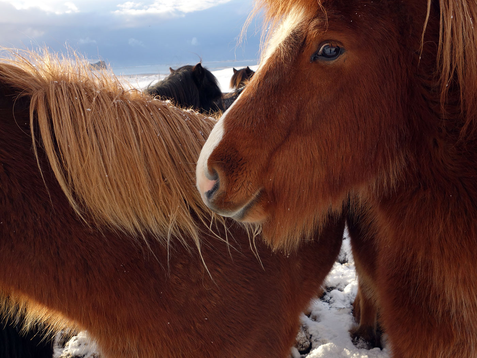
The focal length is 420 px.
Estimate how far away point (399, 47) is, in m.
1.161
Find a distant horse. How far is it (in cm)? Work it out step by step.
Location: (190, 89)
Opposite edges: (149, 87), (221, 94)
Span in the image = sqrt((221 - 149)^2 + (94 - 87)^2) = 72 px
Physical span ≈ 70.0 cm
Distance from the camera = focal length * physical span / span in the image = 420 * 70.0 / 72 = 408.3 cm
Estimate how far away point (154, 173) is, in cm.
138.4
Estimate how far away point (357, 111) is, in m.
1.203
